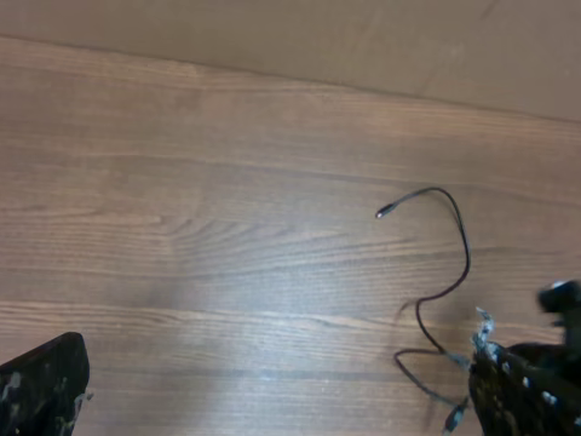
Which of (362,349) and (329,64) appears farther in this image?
(329,64)

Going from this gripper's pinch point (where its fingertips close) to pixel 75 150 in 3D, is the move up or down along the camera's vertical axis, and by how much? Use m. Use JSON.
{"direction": "up", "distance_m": 0.127}

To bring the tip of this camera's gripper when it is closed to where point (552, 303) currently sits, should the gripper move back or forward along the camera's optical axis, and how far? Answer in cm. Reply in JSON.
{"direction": "forward", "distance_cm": 30.6}

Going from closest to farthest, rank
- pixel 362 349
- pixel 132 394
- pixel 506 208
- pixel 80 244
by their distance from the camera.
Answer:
pixel 132 394 → pixel 80 244 → pixel 362 349 → pixel 506 208

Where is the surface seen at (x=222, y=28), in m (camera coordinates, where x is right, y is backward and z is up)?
(-0.097, -0.553, 0.268)

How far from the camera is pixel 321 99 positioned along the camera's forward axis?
646mm

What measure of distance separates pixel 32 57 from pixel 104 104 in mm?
129

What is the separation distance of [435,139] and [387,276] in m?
0.258

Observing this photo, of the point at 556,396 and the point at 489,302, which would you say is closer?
the point at 556,396

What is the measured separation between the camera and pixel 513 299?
0.605 m

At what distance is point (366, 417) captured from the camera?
1.671 feet

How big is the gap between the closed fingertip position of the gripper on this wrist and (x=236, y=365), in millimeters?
434

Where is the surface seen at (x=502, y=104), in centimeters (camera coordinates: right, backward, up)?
(37.9, -70.4, 20.2)

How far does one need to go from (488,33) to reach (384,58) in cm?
14.4

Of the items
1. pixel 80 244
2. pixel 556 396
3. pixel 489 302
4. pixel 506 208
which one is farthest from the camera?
pixel 506 208

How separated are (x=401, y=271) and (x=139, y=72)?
49.6cm

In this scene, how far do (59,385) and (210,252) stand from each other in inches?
17.87

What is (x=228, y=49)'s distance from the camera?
0.588m

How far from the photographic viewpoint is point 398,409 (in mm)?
521

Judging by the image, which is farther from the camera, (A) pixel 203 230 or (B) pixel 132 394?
(A) pixel 203 230

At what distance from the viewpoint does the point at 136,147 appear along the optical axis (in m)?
0.557

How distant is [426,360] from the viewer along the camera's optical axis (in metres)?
0.548

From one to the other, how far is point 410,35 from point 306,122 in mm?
193

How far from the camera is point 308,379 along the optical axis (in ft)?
1.670

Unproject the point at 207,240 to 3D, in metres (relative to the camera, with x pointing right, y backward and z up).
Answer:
(-0.114, -0.538, -0.031)

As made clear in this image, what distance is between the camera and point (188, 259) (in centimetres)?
52.4

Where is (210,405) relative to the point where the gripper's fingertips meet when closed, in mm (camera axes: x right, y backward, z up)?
(-96, -382, -195)
